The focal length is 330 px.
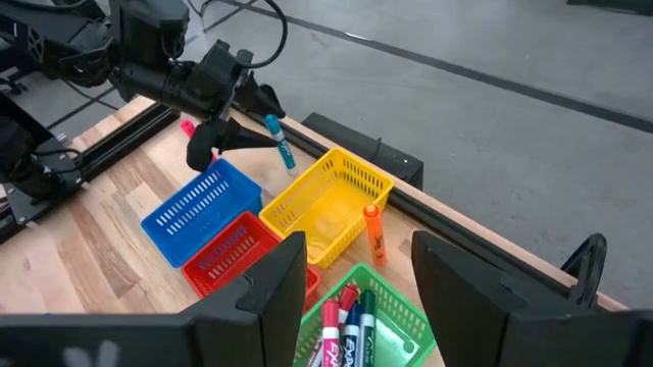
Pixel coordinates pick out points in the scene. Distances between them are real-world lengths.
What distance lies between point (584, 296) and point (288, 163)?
40.6 cm

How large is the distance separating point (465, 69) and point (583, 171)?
2.862 ft

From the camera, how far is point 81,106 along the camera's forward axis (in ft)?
8.52

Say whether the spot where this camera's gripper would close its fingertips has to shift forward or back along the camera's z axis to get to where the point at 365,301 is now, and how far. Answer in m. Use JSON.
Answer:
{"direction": "forward", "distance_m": 0.264}

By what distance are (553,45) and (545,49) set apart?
0.06 meters

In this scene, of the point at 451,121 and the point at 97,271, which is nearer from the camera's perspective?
the point at 97,271

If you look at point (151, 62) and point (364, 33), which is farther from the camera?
point (364, 33)

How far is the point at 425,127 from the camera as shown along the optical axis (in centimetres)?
172.3

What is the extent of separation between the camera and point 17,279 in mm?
530

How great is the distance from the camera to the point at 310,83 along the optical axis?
215.6 centimetres

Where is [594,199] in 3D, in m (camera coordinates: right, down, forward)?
(1.070, 0.057, 1.311)

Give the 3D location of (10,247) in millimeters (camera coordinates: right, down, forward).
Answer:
(-559, 110, 578)

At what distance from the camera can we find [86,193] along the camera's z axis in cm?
62.6

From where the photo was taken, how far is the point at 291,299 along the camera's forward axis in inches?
3.19

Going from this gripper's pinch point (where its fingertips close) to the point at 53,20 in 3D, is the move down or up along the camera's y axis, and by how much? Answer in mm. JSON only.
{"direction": "up", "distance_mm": 204}

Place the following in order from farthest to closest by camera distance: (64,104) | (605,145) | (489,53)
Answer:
(64,104) → (489,53) → (605,145)

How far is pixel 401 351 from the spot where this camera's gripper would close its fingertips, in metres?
0.31

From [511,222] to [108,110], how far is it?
107.92 inches

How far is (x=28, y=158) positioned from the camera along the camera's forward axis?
1.853 ft

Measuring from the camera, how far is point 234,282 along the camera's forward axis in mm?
71

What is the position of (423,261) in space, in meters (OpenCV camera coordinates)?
(0.028, 0.022, 0.094)

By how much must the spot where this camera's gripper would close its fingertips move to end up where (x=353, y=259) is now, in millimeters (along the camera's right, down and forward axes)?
(24, 80, 330)

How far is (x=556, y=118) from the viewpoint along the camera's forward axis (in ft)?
5.22

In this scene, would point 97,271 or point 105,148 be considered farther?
point 105,148

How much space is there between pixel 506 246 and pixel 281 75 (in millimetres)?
2116

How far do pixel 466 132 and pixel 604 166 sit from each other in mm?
578

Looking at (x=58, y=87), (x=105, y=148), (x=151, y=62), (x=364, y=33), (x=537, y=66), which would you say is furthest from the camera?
(x=58, y=87)
